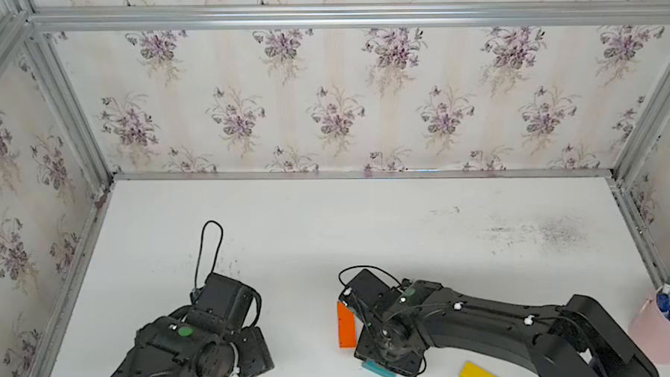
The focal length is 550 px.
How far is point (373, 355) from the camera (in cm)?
84.7
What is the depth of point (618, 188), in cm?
127.3
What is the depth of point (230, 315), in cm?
67.0
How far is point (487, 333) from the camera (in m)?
0.587
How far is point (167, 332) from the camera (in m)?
0.593
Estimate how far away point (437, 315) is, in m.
0.646
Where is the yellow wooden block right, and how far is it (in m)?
(474, 375), 0.910 m
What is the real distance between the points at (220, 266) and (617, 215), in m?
0.839
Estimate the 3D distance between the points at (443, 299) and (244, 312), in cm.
25.0
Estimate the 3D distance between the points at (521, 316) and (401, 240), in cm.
55.5
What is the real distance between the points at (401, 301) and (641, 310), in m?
0.480
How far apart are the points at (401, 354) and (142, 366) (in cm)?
37.4
